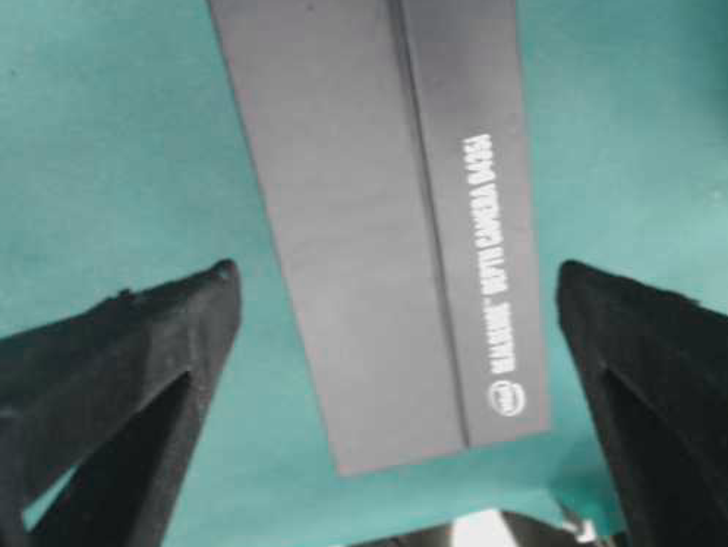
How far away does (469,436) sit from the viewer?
20.5 centimetres

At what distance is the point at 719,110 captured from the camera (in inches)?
10.67

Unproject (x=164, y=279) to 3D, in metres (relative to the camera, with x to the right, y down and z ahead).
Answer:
(-0.058, 0.002, 0.274)

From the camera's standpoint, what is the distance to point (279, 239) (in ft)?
0.561

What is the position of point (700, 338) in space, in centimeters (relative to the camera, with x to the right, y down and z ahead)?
(4.2, 0.8, 11.6)

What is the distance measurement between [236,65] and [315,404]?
0.180 meters

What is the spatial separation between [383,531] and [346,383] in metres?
0.161

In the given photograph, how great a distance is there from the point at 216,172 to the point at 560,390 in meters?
0.144

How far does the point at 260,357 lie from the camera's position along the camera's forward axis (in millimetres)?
298

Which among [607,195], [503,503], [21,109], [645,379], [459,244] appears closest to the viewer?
[645,379]

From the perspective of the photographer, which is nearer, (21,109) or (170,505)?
(170,505)

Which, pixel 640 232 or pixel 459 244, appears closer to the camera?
pixel 459 244

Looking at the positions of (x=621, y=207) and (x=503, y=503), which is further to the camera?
(x=503, y=503)

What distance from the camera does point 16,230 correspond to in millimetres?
257

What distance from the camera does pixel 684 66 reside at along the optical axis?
26.0 centimetres

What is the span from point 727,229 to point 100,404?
245 mm

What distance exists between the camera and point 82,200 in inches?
10.03

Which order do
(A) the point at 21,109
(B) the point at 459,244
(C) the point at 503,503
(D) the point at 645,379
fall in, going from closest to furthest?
1. (D) the point at 645,379
2. (B) the point at 459,244
3. (A) the point at 21,109
4. (C) the point at 503,503

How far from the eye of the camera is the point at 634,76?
0.851 feet

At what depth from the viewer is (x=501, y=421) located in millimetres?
204

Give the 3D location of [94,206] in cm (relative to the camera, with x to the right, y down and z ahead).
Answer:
(-7.4, -1.8, 25.6)

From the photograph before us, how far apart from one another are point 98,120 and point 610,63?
0.139m

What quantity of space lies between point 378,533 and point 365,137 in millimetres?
212
